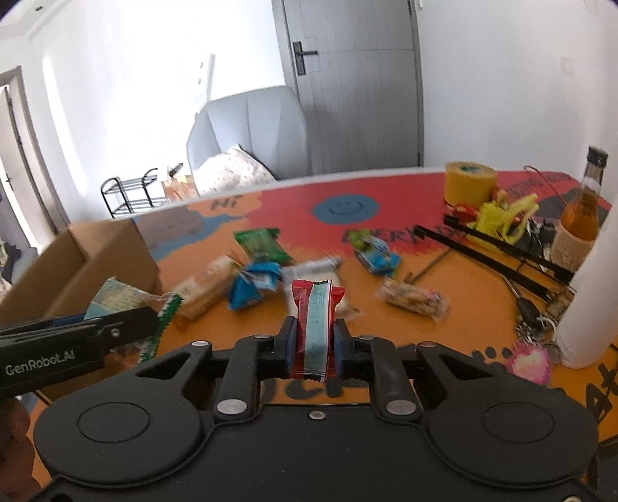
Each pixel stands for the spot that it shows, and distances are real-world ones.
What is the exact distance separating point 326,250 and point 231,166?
741 mm

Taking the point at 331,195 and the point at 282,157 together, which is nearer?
the point at 331,195

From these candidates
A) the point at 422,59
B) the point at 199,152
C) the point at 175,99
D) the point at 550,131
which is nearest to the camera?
the point at 550,131

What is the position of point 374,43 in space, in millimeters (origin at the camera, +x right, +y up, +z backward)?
(354, 1320, -1420)

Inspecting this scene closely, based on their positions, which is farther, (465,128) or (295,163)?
(465,128)

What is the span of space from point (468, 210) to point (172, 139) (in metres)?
2.097

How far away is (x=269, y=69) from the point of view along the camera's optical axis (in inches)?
61.10

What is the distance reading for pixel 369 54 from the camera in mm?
1470

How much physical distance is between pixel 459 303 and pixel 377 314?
8.0cm

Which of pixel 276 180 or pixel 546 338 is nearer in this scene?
pixel 546 338

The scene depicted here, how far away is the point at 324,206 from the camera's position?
1.407 ft

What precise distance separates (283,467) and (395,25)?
2.014 meters

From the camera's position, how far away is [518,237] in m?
0.271

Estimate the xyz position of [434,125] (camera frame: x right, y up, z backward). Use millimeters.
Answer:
(699, 776, -1500)

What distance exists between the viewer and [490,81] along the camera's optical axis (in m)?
0.767

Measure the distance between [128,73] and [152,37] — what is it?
0.337 meters

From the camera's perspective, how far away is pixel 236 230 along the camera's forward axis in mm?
408

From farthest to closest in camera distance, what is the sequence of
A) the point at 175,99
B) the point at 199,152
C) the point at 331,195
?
the point at 175,99 → the point at 199,152 → the point at 331,195

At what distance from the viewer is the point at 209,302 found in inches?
11.04

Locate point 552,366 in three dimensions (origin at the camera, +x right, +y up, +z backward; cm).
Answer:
(19.1, -9.0, -16.3)

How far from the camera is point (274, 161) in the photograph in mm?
1016

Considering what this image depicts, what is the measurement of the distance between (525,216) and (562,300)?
0.125 meters

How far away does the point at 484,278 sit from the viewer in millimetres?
261
